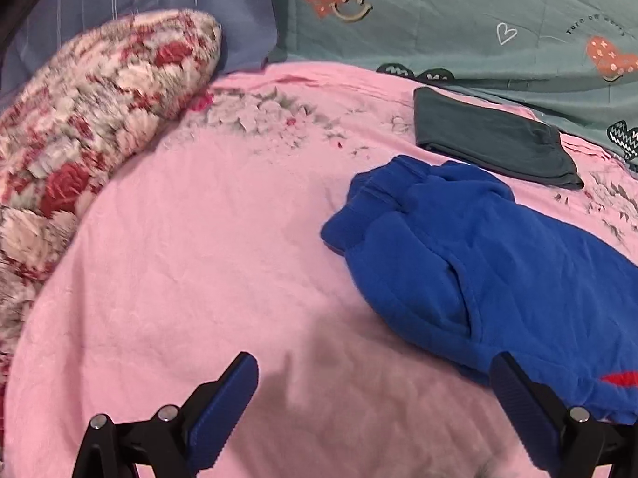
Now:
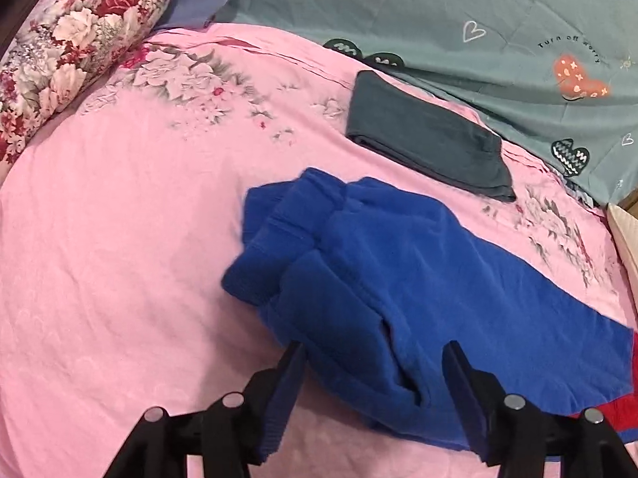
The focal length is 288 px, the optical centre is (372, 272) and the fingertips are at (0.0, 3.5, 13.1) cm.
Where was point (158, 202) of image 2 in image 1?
[254, 214]
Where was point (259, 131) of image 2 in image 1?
[337, 150]
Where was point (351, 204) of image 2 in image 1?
[433, 179]
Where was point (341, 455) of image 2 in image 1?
[441, 425]
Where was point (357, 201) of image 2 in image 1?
[438, 177]
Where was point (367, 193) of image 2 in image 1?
[448, 171]
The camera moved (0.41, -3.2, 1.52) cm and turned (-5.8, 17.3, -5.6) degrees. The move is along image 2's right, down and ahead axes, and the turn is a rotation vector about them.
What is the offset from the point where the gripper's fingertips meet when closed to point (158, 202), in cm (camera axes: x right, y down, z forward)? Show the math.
Same point in image 1: (254, 214)
Lens distortion: too large to triangulate
Estimated depth ~ 17.0 cm
Right of the camera ~ -16.4 cm
Down from the camera ~ -5.4 cm
From the fingertips = (right, down, depth) - fingertips = (-16.4, -5.4, 17.0) - (0.0, 3.5, 13.1) = (-16.4, -8.9, 3.9) cm
Is that point where the fingertips would close? no
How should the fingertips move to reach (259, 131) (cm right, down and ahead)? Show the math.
Same point in image 1: (337, 150)
Lens distortion: too large to triangulate
Estimated depth ~ 24.9 cm
Right of the camera ~ -11.5 cm
Down from the camera ~ -14.3 cm
From the fingertips = (right, down, depth) - fingertips = (-11.5, -14.3, 24.9) - (0.0, 3.5, 13.1) = (-11.5, -17.8, 11.8) cm
Is that point where the fingertips would close? no
